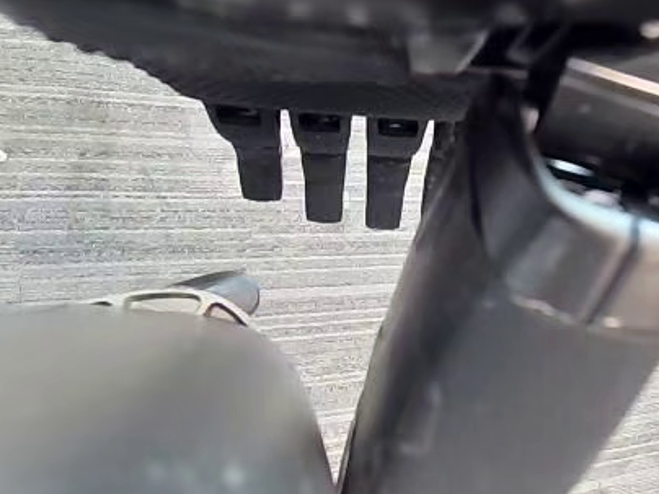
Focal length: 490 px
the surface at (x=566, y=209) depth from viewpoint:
53 millimeters
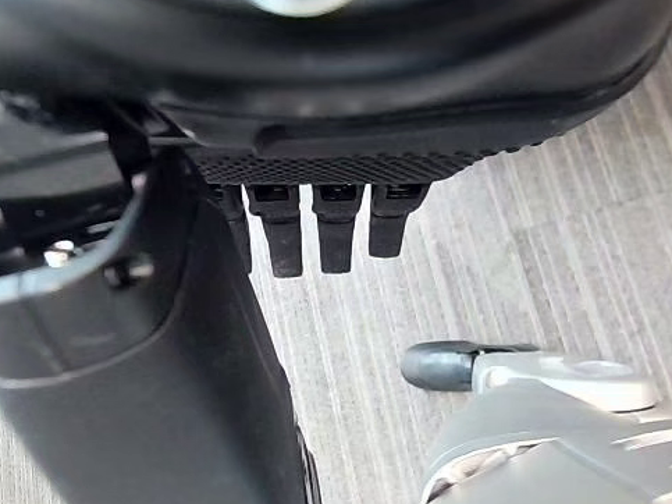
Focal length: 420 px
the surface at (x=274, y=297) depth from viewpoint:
728 millimeters
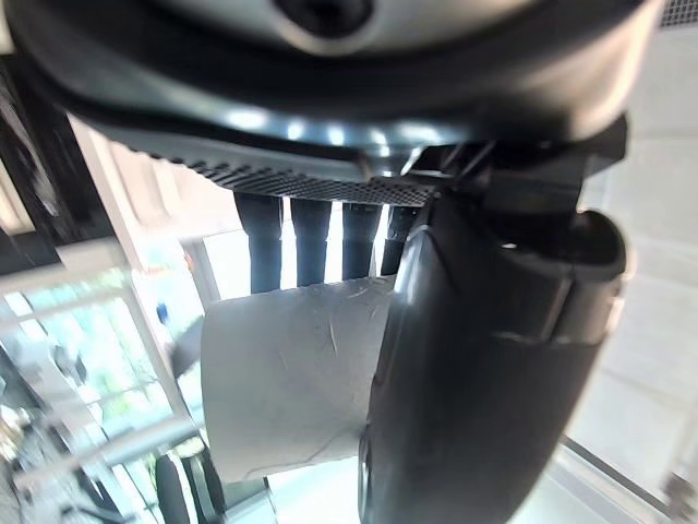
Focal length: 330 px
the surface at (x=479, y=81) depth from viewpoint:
47 millimeters
